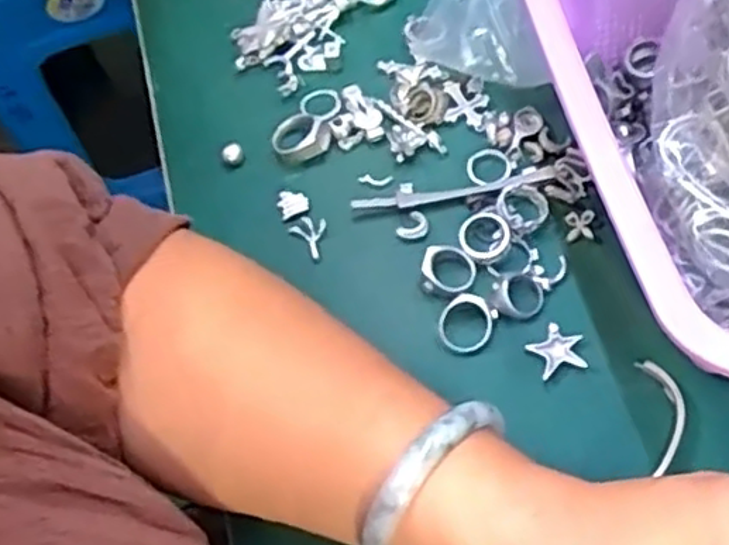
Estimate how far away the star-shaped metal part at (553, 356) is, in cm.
34.8
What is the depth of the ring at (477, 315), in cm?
35.4
